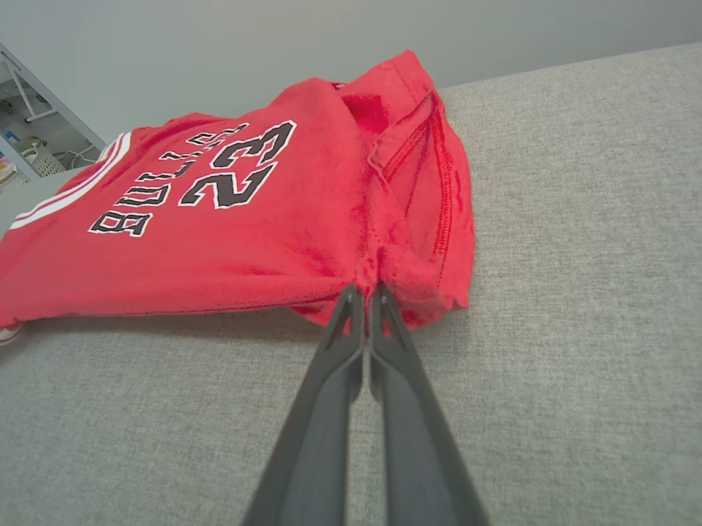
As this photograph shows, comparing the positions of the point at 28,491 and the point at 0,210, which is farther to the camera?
the point at 0,210

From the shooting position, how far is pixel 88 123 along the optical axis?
0.676 metres

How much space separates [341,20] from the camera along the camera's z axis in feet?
1.389

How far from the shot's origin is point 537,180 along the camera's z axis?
17.6 centimetres

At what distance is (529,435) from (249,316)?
0.431ft

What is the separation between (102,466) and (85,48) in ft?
2.061

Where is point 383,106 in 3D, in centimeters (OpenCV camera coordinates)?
(2.1, -10.1, 23.0)

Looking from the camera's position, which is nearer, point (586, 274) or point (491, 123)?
point (586, 274)

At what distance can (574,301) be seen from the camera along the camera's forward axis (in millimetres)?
137

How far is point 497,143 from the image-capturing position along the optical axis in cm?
20.1

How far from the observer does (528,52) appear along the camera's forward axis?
410 millimetres

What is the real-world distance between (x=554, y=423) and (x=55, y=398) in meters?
0.250

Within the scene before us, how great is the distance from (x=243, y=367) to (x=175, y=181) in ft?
0.614

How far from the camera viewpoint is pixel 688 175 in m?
0.153

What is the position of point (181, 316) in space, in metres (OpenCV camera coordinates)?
(-0.094, 0.030, 0.197)

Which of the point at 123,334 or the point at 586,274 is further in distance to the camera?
the point at 123,334

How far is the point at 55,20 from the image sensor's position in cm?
49.4

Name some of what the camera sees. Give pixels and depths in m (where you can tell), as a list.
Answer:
- garment (215, 220): 0.224 m
- hem (397, 269)
